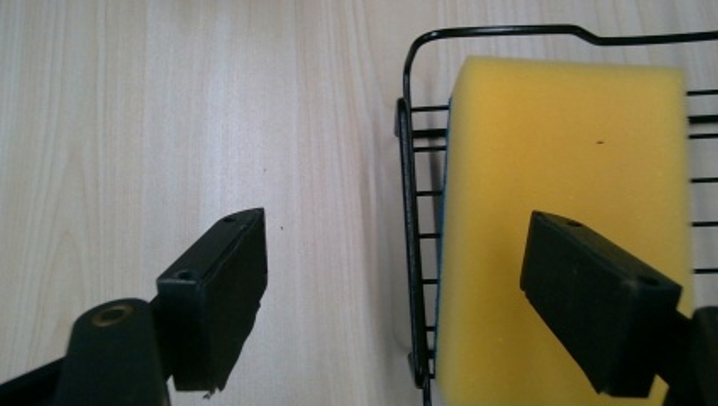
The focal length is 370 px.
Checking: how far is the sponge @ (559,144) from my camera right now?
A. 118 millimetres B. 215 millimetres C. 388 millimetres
A
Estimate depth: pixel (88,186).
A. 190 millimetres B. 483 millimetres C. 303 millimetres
A
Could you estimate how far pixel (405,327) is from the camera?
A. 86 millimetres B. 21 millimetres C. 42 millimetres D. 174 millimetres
D
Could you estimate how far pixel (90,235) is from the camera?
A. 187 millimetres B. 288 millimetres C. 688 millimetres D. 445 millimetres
A
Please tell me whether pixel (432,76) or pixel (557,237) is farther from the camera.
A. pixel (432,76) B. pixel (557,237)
A
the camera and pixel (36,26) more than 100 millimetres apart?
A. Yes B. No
A
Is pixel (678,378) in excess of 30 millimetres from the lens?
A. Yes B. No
A
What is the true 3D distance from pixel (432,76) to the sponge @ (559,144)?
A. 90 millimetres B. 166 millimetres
A
